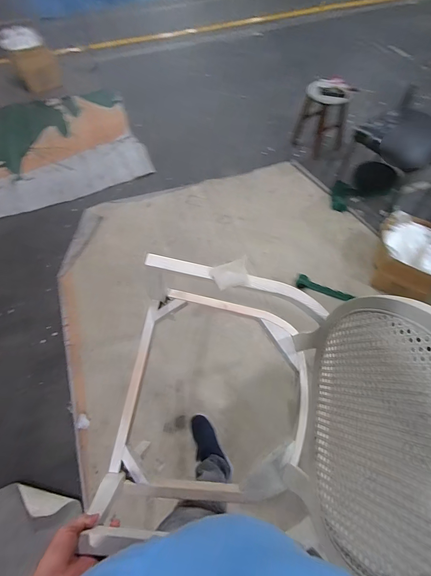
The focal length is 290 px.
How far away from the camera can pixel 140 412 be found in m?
1.39

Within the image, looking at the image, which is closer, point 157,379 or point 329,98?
point 157,379

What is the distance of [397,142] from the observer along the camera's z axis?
1458mm

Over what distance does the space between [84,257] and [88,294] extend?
0.26m

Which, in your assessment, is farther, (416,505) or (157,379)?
(157,379)

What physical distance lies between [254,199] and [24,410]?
1.80 metres

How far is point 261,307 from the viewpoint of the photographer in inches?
61.53

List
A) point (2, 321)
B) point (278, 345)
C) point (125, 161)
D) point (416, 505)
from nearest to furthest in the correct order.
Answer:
point (416, 505) < point (278, 345) < point (2, 321) < point (125, 161)

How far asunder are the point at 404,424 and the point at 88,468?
4.601 feet

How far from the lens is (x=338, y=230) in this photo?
188.9cm

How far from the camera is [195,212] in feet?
6.64

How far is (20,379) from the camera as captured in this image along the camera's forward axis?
5.150 ft

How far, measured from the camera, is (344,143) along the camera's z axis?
2.19 m

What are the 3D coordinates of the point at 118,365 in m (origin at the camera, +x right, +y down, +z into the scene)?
(-0.506, 0.399, 1.608)

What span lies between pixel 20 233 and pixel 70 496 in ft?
5.60

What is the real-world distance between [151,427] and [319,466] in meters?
0.94

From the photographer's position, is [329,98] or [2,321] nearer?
[2,321]

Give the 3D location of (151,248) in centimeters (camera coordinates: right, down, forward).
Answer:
(-40.3, -25.9, 189.8)

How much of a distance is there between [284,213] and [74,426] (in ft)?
5.60

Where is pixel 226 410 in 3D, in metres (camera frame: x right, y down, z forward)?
(0.057, 0.577, 1.436)

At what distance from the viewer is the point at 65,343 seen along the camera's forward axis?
5.367 feet

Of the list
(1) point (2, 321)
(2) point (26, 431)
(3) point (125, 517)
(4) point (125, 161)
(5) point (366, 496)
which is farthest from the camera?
(4) point (125, 161)

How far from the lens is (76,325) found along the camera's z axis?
1724 millimetres
